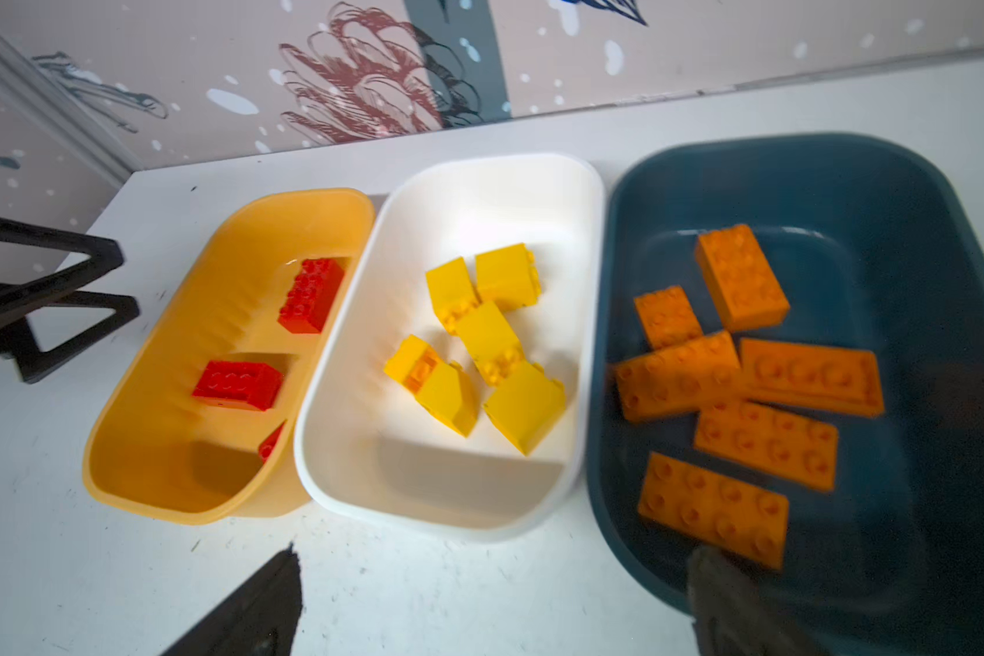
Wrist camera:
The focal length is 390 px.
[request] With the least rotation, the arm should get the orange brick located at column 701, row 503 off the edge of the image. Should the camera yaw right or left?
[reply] left
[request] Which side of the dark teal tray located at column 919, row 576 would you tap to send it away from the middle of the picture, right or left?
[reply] left
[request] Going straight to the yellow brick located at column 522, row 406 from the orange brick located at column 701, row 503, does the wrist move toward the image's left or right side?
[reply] left
